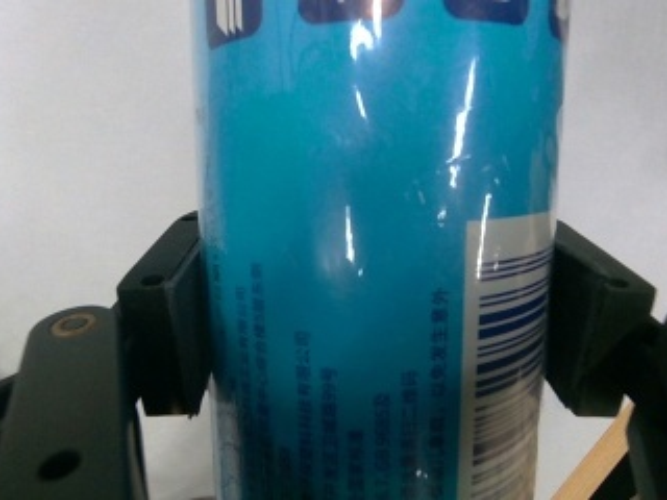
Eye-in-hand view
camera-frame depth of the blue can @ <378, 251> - 63 millimetres
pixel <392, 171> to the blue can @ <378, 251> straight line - 11 millimetres
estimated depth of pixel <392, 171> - 61 millimetres
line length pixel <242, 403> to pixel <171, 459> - 147 millimetres
